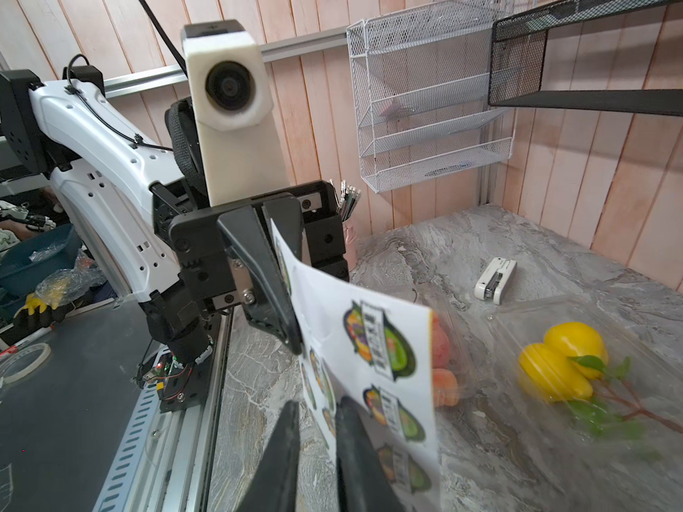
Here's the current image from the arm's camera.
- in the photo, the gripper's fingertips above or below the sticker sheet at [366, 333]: below
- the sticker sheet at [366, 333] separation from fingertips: 3.8 cm
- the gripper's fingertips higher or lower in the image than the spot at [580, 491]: higher
